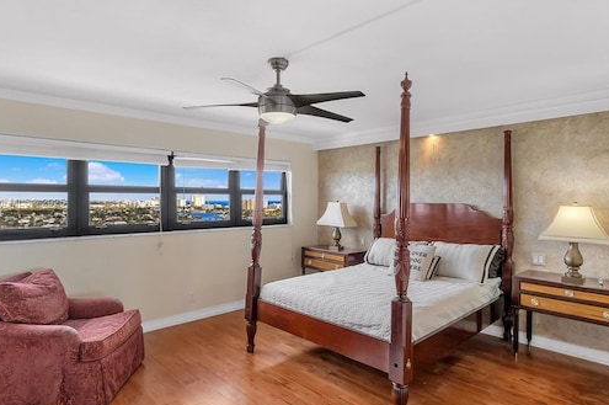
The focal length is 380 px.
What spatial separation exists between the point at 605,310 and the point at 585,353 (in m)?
0.75

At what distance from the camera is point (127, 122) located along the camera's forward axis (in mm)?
3959

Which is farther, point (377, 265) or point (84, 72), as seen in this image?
point (377, 265)

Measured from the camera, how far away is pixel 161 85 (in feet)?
10.4

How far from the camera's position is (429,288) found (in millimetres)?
3352

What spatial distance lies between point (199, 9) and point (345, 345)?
7.72 ft

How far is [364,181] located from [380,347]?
3.03 m

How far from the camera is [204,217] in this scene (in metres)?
4.71

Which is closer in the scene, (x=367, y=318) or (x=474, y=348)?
(x=367, y=318)

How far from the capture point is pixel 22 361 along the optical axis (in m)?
2.52

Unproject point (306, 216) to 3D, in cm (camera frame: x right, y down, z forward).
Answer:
(4, 21, 571)

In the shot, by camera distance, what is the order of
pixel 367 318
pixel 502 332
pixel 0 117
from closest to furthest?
1. pixel 367 318
2. pixel 0 117
3. pixel 502 332

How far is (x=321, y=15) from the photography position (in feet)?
6.48

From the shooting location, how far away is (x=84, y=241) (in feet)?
12.1

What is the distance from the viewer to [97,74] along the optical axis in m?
2.91

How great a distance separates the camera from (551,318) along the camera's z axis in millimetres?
3659

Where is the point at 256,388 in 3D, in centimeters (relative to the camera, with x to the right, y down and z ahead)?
(-37, 142, 289)

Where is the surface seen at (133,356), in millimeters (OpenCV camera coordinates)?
(-1415, 1272, 3105)

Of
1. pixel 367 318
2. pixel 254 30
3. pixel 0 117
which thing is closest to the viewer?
pixel 254 30

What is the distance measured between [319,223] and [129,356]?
287 cm

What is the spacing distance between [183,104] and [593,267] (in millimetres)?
4168

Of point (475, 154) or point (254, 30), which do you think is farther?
point (475, 154)

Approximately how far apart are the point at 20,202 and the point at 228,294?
95.5 inches
